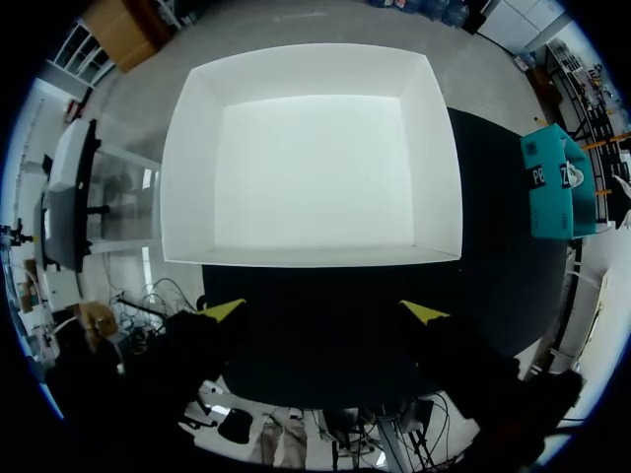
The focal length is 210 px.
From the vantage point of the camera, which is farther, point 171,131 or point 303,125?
point 303,125

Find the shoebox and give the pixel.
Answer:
(546,182)

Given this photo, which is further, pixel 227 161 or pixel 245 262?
pixel 227 161

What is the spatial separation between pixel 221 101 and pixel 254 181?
200 millimetres

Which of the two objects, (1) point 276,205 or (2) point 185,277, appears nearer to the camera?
(1) point 276,205

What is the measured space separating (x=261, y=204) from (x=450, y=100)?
1.595 m

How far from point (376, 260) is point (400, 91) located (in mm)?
336

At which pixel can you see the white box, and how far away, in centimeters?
(311,168), 35.0 centimeters

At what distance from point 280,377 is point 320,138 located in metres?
0.492

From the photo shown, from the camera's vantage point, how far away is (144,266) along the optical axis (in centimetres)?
114.9

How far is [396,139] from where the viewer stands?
34.5cm

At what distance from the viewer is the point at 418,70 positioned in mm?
239

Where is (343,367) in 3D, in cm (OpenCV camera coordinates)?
(4.9, 27.6, 35.9)

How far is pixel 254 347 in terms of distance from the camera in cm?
36.2

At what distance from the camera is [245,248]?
0.353m

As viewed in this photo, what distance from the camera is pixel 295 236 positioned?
353 mm

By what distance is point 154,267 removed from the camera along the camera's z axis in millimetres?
1171

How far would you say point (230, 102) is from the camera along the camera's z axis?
34.2 cm

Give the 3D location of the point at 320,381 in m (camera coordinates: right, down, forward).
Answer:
(0.002, 0.321, 0.361)
